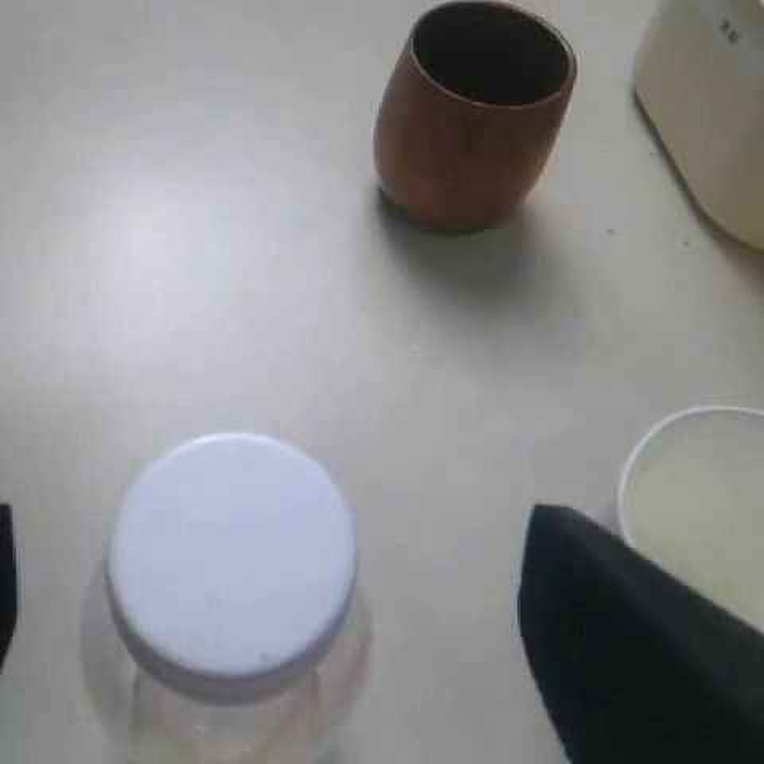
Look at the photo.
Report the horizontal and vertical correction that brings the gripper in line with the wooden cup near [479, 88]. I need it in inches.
right by 3.6 in, up by 2.3 in
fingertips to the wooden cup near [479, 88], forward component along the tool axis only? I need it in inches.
10.2 in
